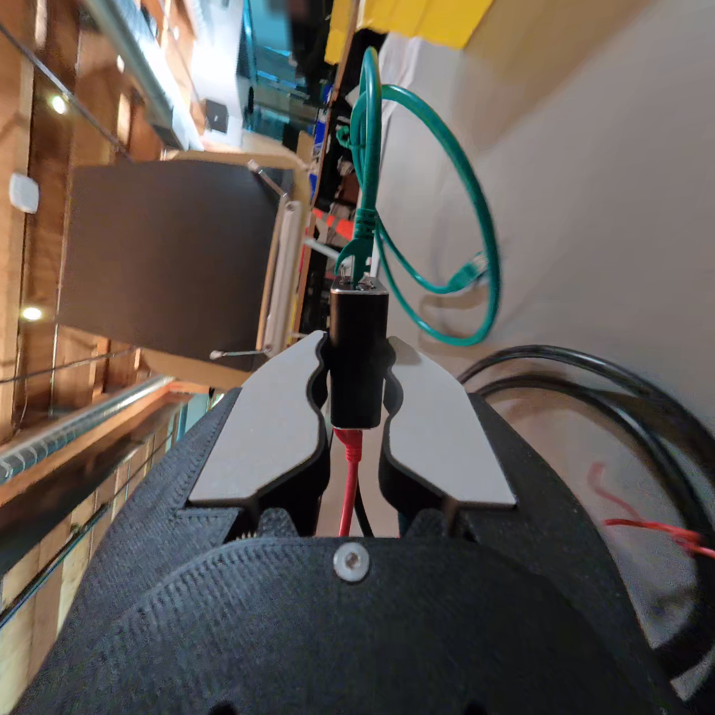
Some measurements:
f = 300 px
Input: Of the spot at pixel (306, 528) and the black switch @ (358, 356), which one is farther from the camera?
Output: the spot at pixel (306, 528)
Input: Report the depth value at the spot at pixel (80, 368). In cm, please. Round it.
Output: 379 centimetres
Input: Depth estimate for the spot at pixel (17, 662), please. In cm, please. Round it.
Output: 385 centimetres
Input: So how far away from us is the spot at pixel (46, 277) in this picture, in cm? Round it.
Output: 338 centimetres
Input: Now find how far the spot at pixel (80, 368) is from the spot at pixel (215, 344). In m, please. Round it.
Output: 4.70 metres
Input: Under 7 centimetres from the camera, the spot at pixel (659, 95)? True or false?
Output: false
